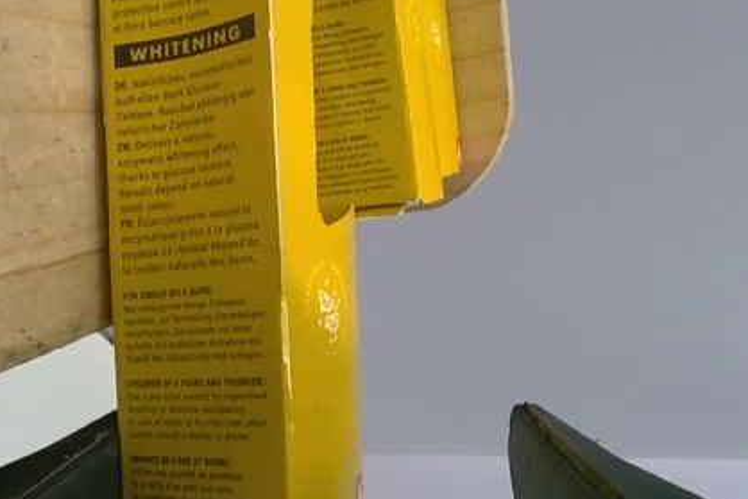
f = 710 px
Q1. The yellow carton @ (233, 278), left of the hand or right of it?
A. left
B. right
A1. A

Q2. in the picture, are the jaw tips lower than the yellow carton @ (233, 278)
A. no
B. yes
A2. B

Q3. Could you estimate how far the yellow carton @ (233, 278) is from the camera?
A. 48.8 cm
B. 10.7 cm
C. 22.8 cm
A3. B

